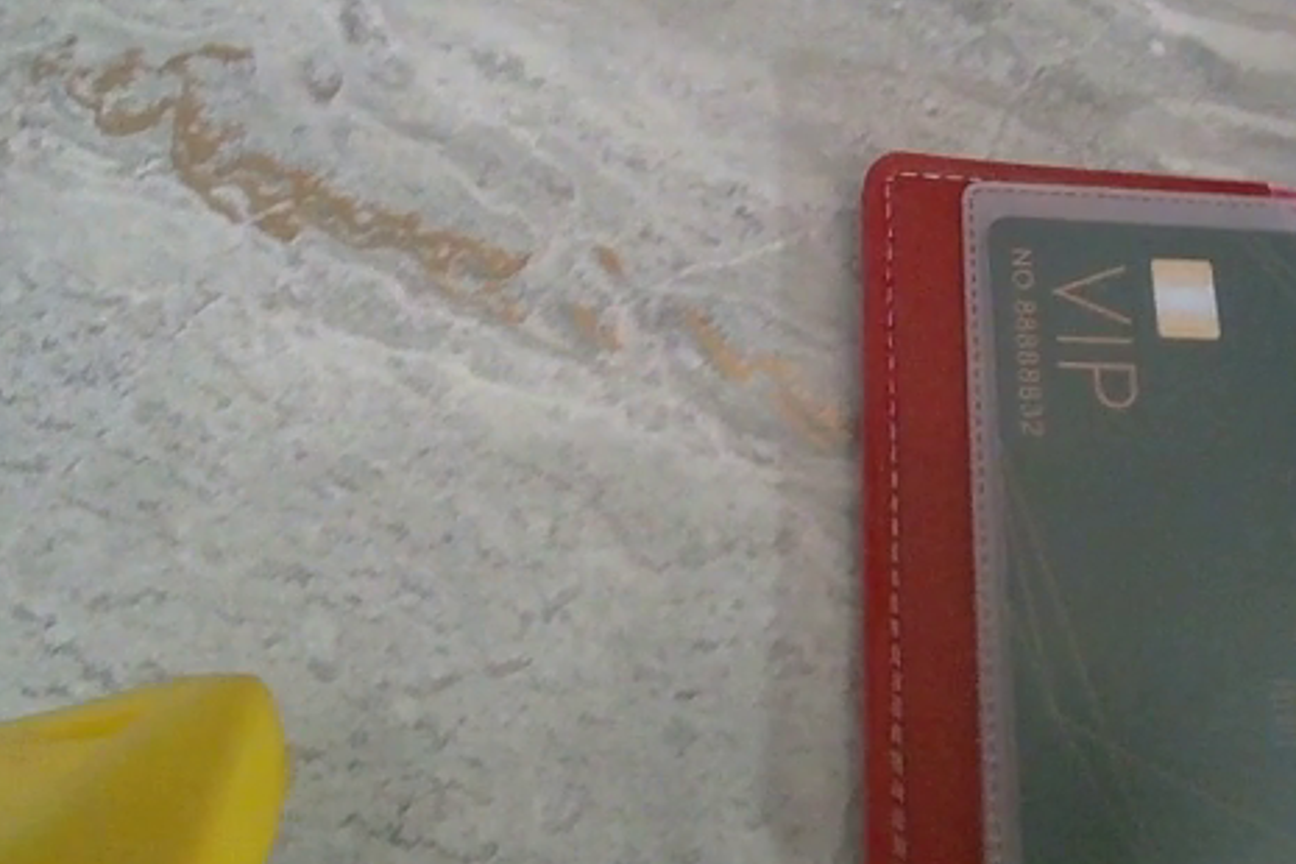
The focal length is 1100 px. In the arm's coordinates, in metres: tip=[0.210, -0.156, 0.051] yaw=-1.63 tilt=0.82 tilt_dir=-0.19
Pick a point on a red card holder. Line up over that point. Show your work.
Red card holder: at (923, 770)
Spot straight below the gripper: (780, 739)
Error right in the picture ≈ 0.016 m
Error up in the picture ≈ -0.003 m
Picture right, in the arm's axes = (cos(yaw), sin(yaw)) = (cos(-1.63), sin(-1.63)) = (-0.059, -0.998)
Picture up, in the arm's axes = (-sin(yaw), cos(yaw)) = (0.998, -0.059)
Move = error right * picture right + error up * picture up = 0.016 * (-0.059, -0.998) + (-0.003) * (0.998, -0.059) = (-0.004, -0.016) m
Goal = tip + move = (0.210, -0.156) + (-0.004, -0.016) = (0.206, -0.172) m
Distance to move = sqrt((-0.004)^2 + (-0.016)^2) = 0.016 m
Lined up already (within 0.02 m)? 0.016 < 0.02, so yes
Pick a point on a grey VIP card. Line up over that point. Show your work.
Grey VIP card: at (1202, 606)
Spot straight below the gripper: (780, 739)
Error right in the picture ≈ 0.049 m
Error up in the picture ≈ 0.015 m
Picture right, in the arm's axes = (cos(yaw), sin(yaw)) = (cos(-1.63), sin(-1.63)) = (-0.059, -0.998)
Picture up, in the arm's axes = (-sin(yaw), cos(yaw)) = (0.998, -0.059)
Move = error right * picture right + error up * picture up = 0.049 * (-0.059, -0.998) + 0.015 * (0.998, -0.059) = (0.012, -0.050) m
Goal = tip + move = (0.210, -0.156) + (0.012, -0.050) = (0.222, -0.206) m
Distance to move = sqrt(0.012^2 + (-0.050)^2) = 0.051 m
Lined up already (within 0.02 m)? 0.051 >= 0.02, so no
